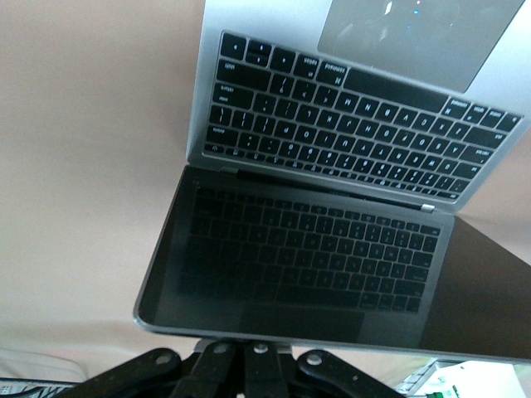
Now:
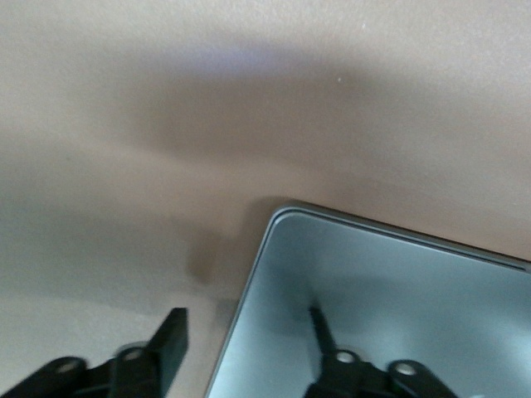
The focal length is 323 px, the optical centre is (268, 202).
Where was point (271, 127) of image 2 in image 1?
out of view
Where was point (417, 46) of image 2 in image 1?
out of view
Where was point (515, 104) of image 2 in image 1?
out of view
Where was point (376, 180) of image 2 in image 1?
out of view
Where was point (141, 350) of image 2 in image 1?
on the gripper
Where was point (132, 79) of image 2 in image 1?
out of view
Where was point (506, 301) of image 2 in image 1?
out of view
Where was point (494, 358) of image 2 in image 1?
[411, 41]
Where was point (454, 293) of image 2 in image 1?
out of view
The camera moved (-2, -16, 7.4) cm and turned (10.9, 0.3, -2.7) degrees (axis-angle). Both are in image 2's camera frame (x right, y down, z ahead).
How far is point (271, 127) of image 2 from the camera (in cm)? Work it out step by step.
Same point in image 1: out of view, so can't triangulate
Estimated depth ≈ 12.1 cm
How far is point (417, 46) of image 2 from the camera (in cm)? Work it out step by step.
Same point in image 1: out of view, so can't triangulate
Estimated depth ≈ 11.0 cm
